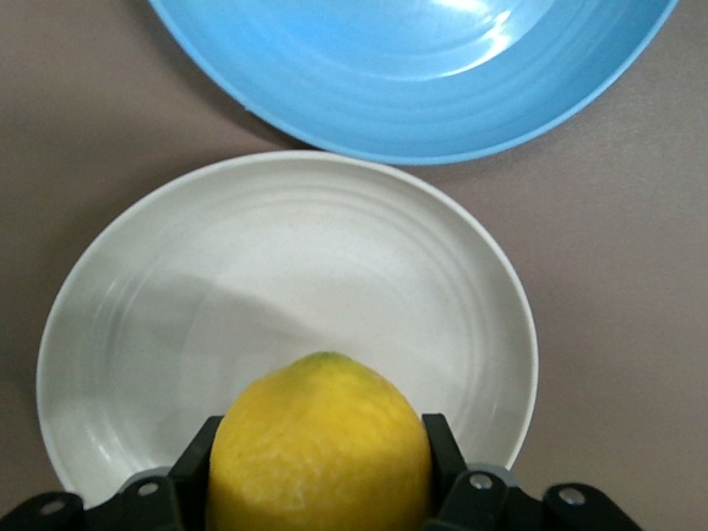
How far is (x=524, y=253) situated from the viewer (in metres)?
0.21

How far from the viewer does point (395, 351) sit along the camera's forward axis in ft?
0.73

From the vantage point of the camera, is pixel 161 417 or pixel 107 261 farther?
pixel 161 417

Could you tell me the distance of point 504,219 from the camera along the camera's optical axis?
0.677ft

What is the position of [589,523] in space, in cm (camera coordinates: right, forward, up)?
(4.8, 9.5, -5.2)

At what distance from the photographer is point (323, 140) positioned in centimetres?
17.3

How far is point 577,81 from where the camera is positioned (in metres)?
0.18

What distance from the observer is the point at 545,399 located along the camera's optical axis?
240 millimetres

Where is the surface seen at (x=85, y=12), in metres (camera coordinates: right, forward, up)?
(-0.098, 0.171, 0.092)

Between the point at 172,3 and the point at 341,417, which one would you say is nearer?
the point at 341,417

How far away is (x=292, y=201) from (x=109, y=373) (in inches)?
4.27

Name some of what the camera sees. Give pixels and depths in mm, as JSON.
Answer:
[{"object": "lemon", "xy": [320, 460], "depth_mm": 113}, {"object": "beige plate", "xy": [147, 319], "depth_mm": 205}]

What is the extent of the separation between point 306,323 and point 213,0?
0.13 m

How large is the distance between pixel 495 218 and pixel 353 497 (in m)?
0.14

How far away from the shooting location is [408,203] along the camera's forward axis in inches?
7.59

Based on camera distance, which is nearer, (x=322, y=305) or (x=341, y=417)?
(x=341, y=417)

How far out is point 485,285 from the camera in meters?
0.21

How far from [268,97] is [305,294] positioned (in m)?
0.08
